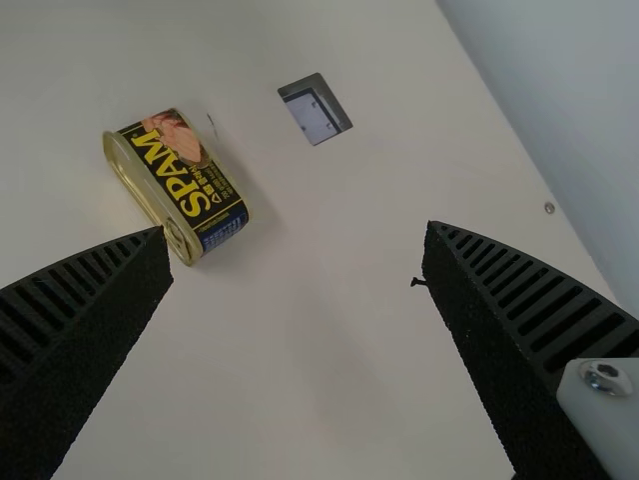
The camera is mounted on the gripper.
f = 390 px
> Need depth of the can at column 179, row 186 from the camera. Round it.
Close to 25 centimeters.
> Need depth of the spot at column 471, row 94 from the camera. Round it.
Close to 45 centimeters.
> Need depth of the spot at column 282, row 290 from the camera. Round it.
Close to 32 centimeters.
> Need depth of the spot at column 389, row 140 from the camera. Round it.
Close to 39 centimeters.
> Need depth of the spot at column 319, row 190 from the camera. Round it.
Close to 35 centimeters.
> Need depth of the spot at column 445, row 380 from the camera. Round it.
Close to 36 centimeters.
